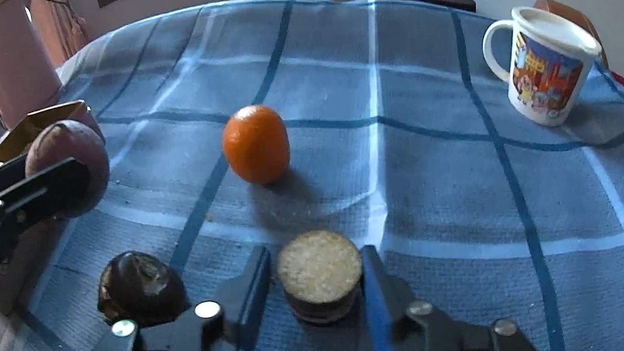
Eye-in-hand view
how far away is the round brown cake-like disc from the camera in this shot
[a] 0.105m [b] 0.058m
[a] 0.105m
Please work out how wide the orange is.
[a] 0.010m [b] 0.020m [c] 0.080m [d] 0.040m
[d] 0.040m
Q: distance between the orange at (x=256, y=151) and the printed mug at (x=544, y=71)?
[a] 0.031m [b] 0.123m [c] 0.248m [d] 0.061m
[c] 0.248m
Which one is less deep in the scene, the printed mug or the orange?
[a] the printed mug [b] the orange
[b] the orange
